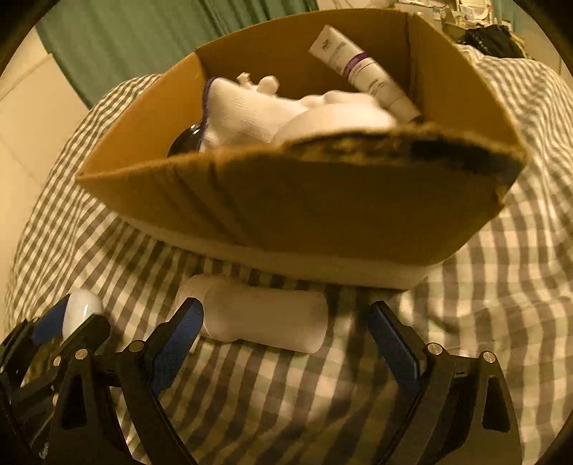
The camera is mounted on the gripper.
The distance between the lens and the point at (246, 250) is ninety millimetres.
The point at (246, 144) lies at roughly one hundred eighteen millimetres from the camera.
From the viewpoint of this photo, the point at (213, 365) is one hundred twenty millimetres away.
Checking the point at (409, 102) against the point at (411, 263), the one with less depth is the point at (411, 263).
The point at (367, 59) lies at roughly one hundred five millimetres from the camera.
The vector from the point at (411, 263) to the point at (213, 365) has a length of one hundred twenty-seven millimetres.
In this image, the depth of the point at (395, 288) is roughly one hundred five millimetres.
